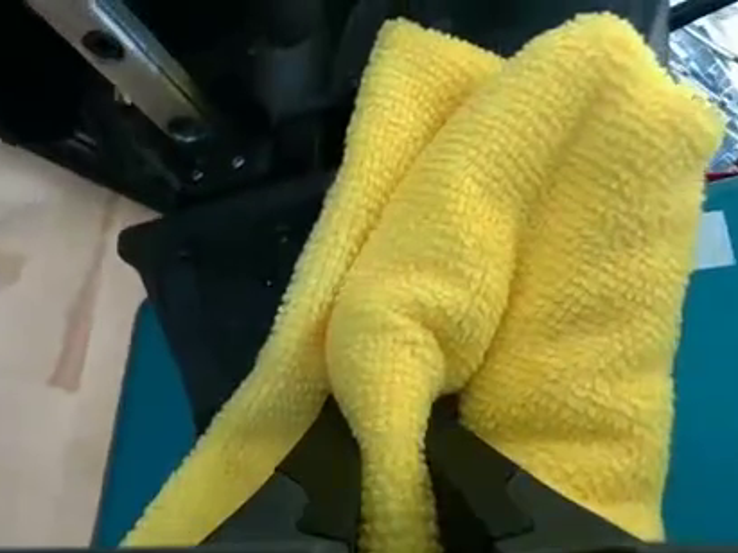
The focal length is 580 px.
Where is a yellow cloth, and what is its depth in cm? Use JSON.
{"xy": [494, 266], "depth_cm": 9.0}
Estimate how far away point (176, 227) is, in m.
0.122
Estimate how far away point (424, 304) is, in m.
0.088
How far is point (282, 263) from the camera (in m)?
0.112
